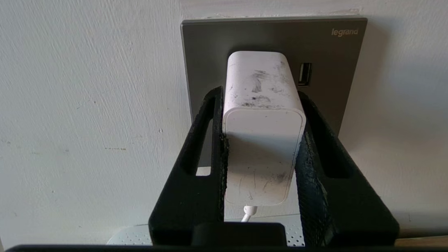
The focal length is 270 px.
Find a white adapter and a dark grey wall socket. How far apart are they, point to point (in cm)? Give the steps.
White adapter: at (263, 120), depth ≈ 9.5 cm
Dark grey wall socket: at (274, 35), depth ≈ 12.6 cm
Difference in the image plane ≈ 4.0 cm
Depth difference = 12.6 - 9.5 = 3.1 cm
Total distance = sqrt(difference in the image plane^2 + depth difference^2) = sqrt(4.0^2 + 3.1^2) = 5.1 cm
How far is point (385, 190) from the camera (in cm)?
20.1
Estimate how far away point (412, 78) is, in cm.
14.9
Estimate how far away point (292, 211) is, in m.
0.217
